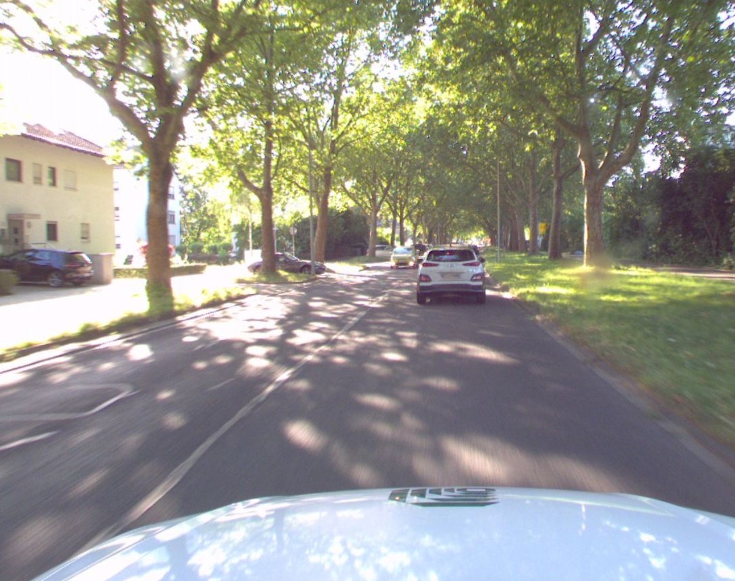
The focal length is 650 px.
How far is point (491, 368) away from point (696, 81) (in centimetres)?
1047

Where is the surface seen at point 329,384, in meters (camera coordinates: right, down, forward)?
(-0.37, 1.00, 7.29)

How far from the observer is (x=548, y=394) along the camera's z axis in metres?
6.54

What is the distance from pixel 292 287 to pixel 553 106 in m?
13.1

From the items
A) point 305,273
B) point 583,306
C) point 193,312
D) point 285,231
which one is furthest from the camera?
point 285,231

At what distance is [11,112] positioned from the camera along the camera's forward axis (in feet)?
64.5

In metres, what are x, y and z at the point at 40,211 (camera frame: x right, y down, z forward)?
(-15.53, -3.88, 33.22)

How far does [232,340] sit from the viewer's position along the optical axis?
36.8 feet

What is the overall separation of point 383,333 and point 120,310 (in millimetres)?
6884

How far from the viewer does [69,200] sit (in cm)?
3568

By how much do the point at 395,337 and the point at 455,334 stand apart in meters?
1.01

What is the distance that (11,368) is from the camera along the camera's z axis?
9.08 m

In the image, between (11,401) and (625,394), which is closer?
(625,394)

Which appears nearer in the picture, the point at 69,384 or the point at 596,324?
the point at 69,384

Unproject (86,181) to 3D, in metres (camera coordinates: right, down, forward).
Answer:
(-15.16, -5.97, 37.35)

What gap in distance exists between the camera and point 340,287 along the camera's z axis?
25.1 meters

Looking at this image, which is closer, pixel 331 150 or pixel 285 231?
pixel 331 150

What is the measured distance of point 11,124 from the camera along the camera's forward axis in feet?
65.3

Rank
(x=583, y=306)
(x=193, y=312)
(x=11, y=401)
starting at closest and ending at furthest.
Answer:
(x=11, y=401) → (x=583, y=306) → (x=193, y=312)

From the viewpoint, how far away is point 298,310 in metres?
16.4

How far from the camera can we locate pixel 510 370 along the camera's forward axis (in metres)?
7.85

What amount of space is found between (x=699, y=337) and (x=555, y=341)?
87.1 inches

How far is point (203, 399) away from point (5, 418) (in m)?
1.71
